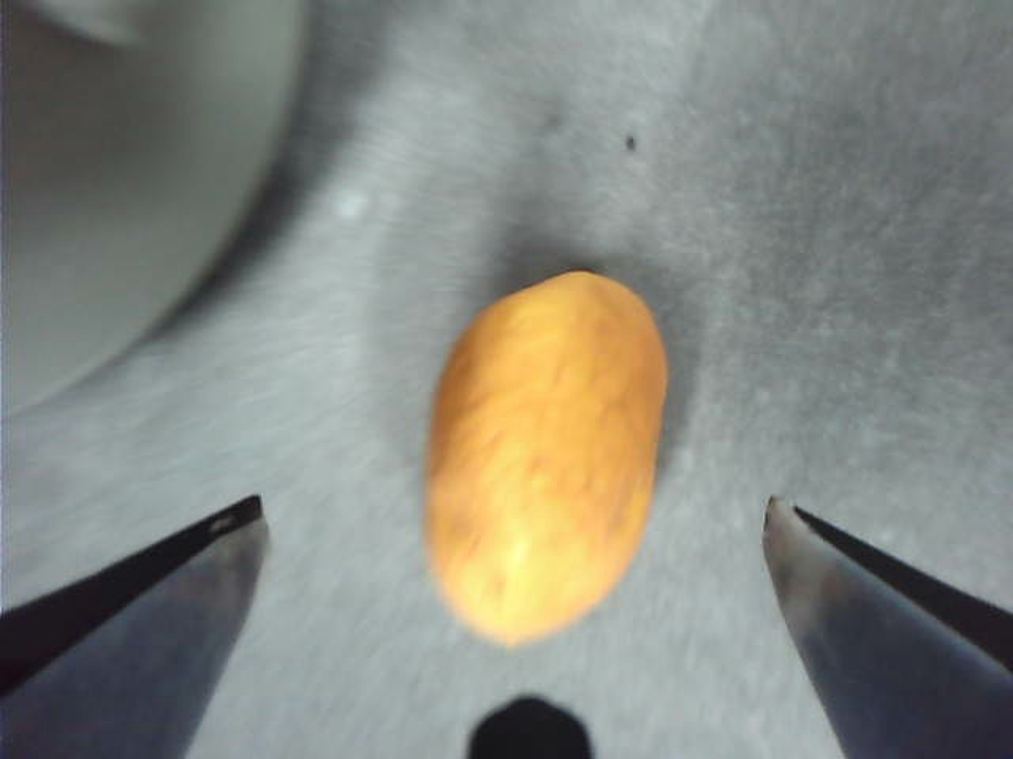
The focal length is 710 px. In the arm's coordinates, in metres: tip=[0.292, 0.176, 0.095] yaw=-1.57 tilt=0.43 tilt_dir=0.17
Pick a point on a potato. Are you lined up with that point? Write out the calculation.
Potato: at (545, 451)
Going straight down, the gripper lands at: (524, 502)
Offset right in the image ~ 0.004 m
Offset up in the image ~ 0.011 m
Image right, in the arm's axes = (cos(yaw), sin(yaw)) = (cos(-1.57), sin(-1.57)) = (0.001, -1.000)
Image up, in the arm's axes = (-sin(yaw), cos(yaw)) = (1.000, 0.001)
Move = offset right * image right + offset up * image up = 0.004 * (0.001, -1.000) + 0.011 * (1.000, 0.001) = (0.011, -0.004) m
New position = tip + move = (0.292, 0.176) + (0.011, -0.004) = (0.303, 0.172) m
Length of the move = sqrt(0.011**2 + (-0.004)**2) = 0.012 m
Lined up (within 0.02 m)? 0.012 < 0.02, so yes
